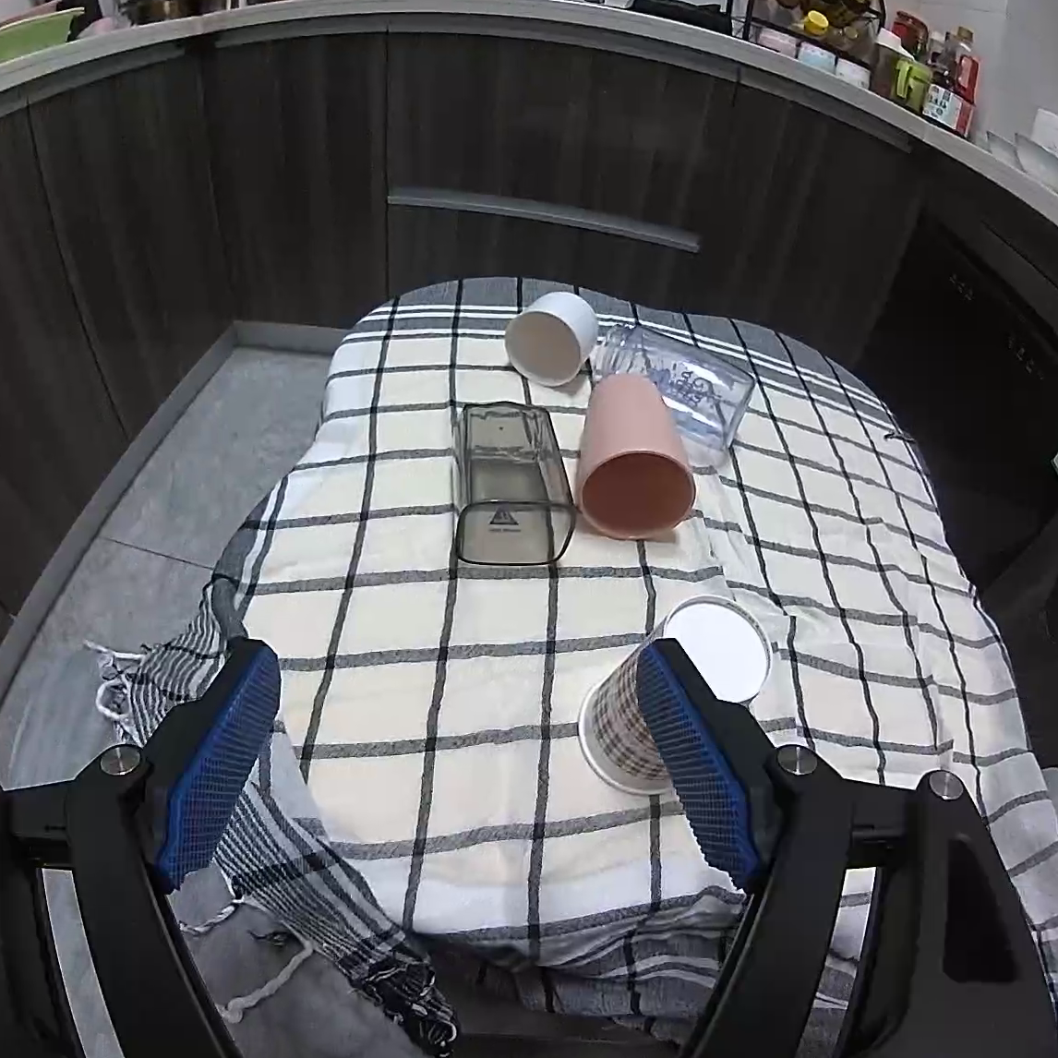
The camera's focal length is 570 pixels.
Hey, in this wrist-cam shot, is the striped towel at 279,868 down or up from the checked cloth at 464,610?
Down.
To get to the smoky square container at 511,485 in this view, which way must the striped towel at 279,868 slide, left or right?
Right.
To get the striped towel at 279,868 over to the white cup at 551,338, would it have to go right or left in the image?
Right.
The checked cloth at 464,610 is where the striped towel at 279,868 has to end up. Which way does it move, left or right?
Right.
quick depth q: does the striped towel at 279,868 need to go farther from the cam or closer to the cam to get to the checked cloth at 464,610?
Farther.
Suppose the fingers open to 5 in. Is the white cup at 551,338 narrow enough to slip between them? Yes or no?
Yes.
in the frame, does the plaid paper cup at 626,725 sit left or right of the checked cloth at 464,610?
Right.
